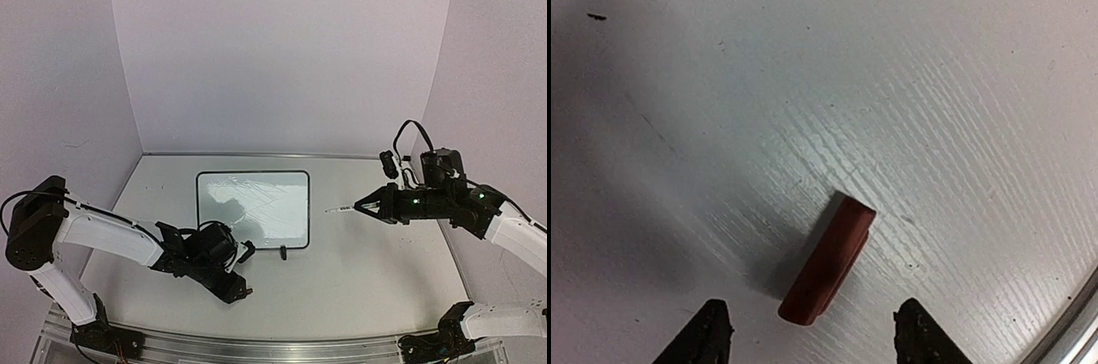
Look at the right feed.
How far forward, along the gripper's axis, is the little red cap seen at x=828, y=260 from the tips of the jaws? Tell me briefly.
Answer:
Around 0.7 inches forward.
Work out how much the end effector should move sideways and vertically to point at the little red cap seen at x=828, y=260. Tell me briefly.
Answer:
Adjust 0.1 inches to the right and 0.2 inches up.
